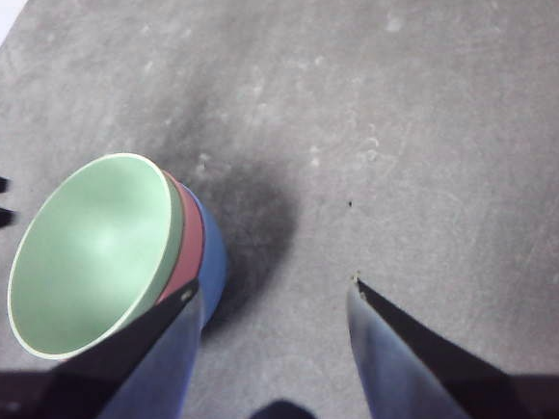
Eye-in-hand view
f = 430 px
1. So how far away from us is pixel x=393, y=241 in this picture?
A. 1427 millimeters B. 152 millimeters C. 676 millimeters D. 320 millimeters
D
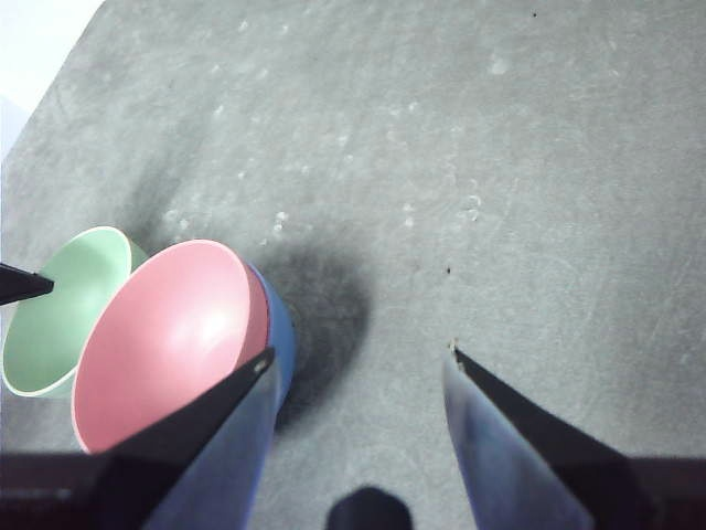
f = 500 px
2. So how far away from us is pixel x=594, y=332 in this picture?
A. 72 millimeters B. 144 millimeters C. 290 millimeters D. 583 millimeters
C
